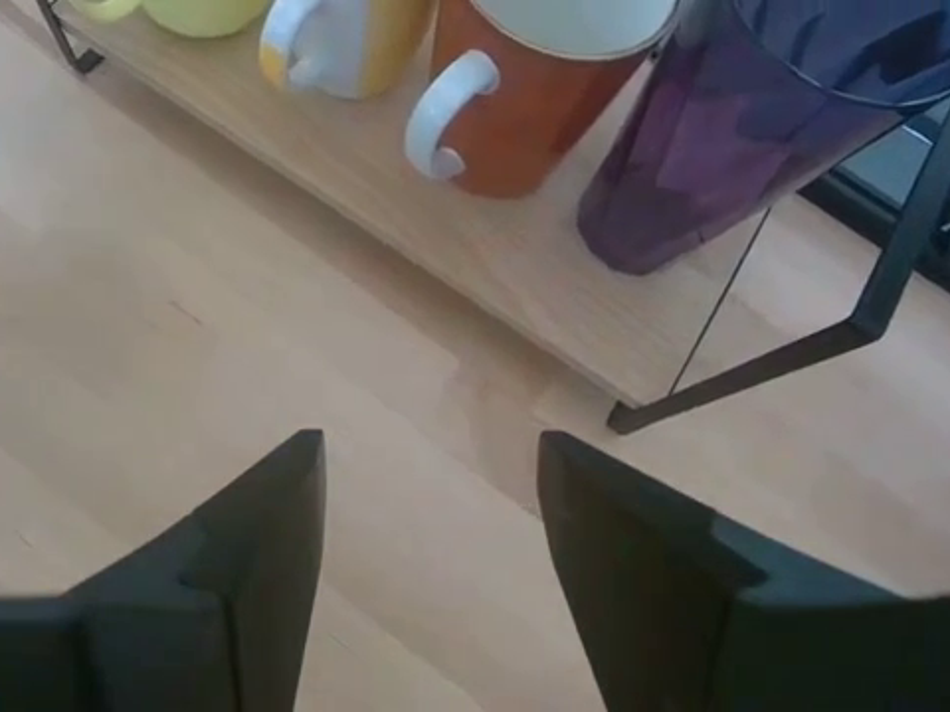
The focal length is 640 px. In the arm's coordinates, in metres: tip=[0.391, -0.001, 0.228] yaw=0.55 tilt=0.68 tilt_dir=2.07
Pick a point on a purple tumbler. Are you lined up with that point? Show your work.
Purple tumbler: at (788, 78)
Where the gripper would land if lowered straight down: (384, 535)
Error right in the image ≈ 0.125 m
Error up in the image ≈ 0.137 m
Image right, in the arm's axes = (cos(yaw), sin(yaw)) = (cos(0.55), sin(0.55)) = (0.853, 0.523)
Image up, in the arm's axes = (-sin(yaw), cos(yaw)) = (-0.523, 0.853)
Move = error right · image right + error up · image up = 0.125 · (0.853, 0.523) + 0.137 · (-0.523, 0.853) = (0.035, 0.182) m
Goal = tip + move = (0.391, -0.001) + (0.035, 0.182) = (0.426, 0.181) m
Length of the move = √(0.035² + 0.182²) = 0.185 m
Lined up (within 0.02 m)? 0.185 ≥ 0.02, so no
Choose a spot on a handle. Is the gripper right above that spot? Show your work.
Handle: at (468, 80)
Where the gripper would land if lowered straight down: (384, 535)
Error right in the image ≈ 0.025 m
Error up in the image ≈ 0.164 m
Image right, in the arm's axes = (cos(yaw), sin(yaw)) = (cos(0.55), sin(0.55)) = (0.853, 0.523)
Image up, in the arm's axes = (-sin(yaw), cos(yaw)) = (-0.523, 0.853)
Move = error right · image right + error up · image up = 0.025 · (0.853, 0.523) + 0.164 · (-0.523, 0.853) = (-0.064, 0.153) m
Goal = tip + move = (0.391, -0.001) + (-0.064, 0.153) = (0.327, 0.152) m
Length of the move = √((-0.064)² + 0.153²) = 0.166 m
Lined up (within 0.02 m)? 0.166 ≥ 0.02, so no
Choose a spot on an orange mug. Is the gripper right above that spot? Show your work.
Orange mug: at (537, 60)
Where the gripper would land if lowered straight down: (384, 535)
Error right in the image ≈ 0.051 m
Error up in the image ≈ 0.167 m
Image right, in the arm's axes = (cos(yaw), sin(yaw)) = (cos(0.55), sin(0.55)) = (0.853, 0.523)
Image up, in the arm's axes = (-sin(yaw), cos(yaw)) = (-0.523, 0.853)
Move = error right · image right + error up · image up = 0.051 · (0.853, 0.523) + 0.167 · (-0.523, 0.853) = (-0.044, 0.169) m
Goal = tip + move = (0.391, -0.001) + (-0.044, 0.169) = (0.347, 0.168) m
Length of the move = √((-0.044)² + 0.169²) = 0.175 m
Lined up (within 0.02 m)? 0.175 ≥ 0.02, so no
